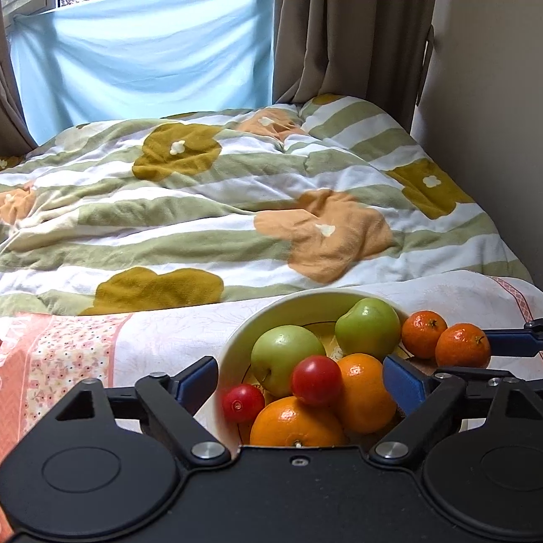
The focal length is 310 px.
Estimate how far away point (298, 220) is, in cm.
63.1
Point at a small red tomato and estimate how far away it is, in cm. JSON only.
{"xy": [317, 376], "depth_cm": 18.2}
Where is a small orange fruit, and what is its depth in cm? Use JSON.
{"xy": [364, 406], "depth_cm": 19.3}
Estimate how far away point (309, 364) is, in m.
0.187
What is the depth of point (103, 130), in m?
0.782
